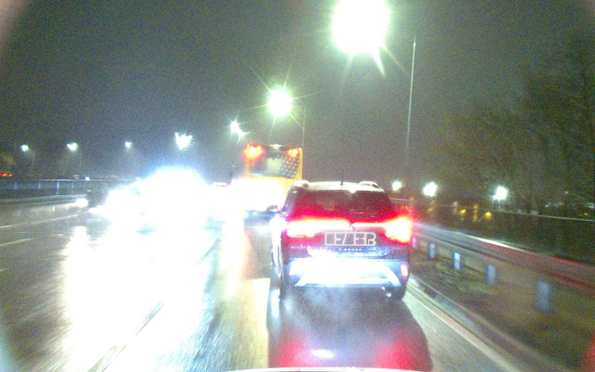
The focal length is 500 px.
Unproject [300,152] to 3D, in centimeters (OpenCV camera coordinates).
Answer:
(-9, -125, 2121)

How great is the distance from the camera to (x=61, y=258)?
986cm

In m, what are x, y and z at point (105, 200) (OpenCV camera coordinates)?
(-7.00, 0.60, 17.82)

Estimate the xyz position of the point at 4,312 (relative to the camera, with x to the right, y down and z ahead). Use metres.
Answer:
(-3.43, 1.42, 5.76)

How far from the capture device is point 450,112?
23354mm

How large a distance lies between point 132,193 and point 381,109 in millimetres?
14444

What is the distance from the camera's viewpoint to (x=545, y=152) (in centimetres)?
1894

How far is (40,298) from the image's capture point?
652cm

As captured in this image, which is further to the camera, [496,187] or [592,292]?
[496,187]

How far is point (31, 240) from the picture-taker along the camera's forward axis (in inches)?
478

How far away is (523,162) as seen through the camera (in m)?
23.5

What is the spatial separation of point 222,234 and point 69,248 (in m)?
4.78

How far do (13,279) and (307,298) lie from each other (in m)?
4.92

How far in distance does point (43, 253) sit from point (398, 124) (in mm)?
7849

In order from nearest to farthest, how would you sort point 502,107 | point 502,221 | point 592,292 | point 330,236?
1. point 592,292
2. point 330,236
3. point 502,221
4. point 502,107

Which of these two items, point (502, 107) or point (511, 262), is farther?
point (502, 107)

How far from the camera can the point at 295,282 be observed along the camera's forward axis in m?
5.69

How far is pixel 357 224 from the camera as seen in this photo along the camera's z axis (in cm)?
576

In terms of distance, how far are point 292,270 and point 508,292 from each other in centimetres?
297

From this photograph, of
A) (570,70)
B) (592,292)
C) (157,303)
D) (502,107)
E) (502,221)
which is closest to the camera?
(592,292)

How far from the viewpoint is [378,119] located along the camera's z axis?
5742 mm

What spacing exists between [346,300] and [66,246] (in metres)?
8.56

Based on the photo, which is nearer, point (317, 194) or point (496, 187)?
point (317, 194)
